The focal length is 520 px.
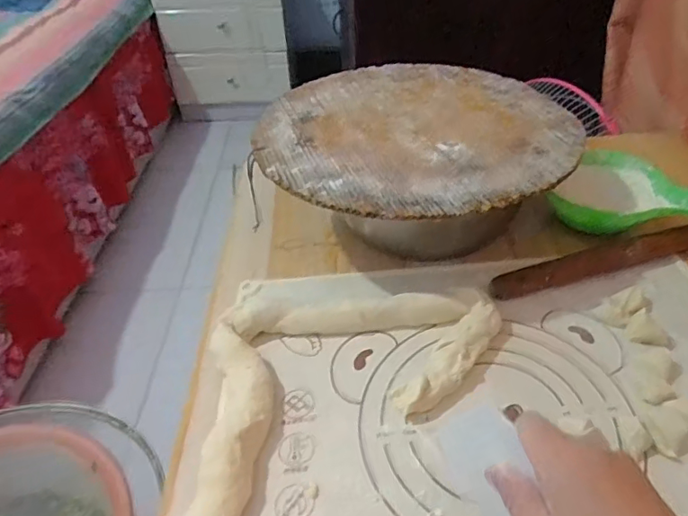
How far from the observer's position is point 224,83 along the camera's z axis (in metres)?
2.008

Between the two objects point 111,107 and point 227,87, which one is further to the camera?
point 227,87

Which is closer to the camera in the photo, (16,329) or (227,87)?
(16,329)

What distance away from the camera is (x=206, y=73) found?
78.48 inches

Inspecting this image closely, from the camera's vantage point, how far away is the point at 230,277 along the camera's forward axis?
1.983ft

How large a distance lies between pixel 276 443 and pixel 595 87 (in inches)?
37.18

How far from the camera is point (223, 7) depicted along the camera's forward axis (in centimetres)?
187.7

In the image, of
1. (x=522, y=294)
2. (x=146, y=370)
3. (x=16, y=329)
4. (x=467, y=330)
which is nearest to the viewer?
(x=467, y=330)

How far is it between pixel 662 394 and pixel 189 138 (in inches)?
73.62

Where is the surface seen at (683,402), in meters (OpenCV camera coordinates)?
(0.287, 0.123, 0.415)

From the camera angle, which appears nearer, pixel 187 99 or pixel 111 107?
pixel 111 107

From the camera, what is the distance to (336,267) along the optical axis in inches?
23.67

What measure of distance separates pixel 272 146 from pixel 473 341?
0.965ft

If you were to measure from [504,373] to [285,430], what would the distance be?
0.203 m

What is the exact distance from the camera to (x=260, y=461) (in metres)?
0.418

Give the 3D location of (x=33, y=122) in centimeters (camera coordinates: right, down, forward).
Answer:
(-66.5, -29.2, 118.0)

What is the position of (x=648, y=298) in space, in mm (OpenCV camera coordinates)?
(326, 43, 528)

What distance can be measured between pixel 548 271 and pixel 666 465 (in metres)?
0.213

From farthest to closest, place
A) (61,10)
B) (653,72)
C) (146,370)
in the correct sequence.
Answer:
1. (61,10)
2. (146,370)
3. (653,72)

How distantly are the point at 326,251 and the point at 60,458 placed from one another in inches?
15.08

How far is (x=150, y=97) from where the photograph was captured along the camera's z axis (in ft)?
5.979

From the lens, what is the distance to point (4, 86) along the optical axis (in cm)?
121.1

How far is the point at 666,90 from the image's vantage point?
812mm
